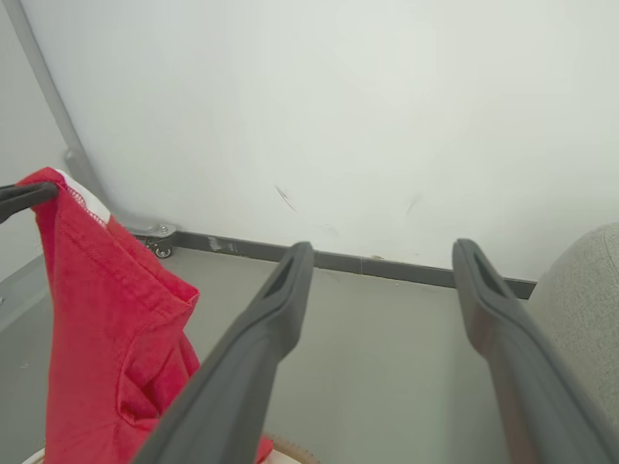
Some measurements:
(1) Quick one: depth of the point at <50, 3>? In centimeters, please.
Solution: It's 75 centimeters away.
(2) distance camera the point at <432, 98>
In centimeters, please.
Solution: Approximately 57 centimeters.
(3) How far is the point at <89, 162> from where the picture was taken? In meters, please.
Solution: Its depth is about 0.94 meters.
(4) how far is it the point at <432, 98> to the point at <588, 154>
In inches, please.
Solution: Just about 11 inches.
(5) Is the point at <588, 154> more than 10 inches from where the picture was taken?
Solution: yes
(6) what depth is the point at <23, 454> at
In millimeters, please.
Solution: It's roughly 559 millimeters from the lens.
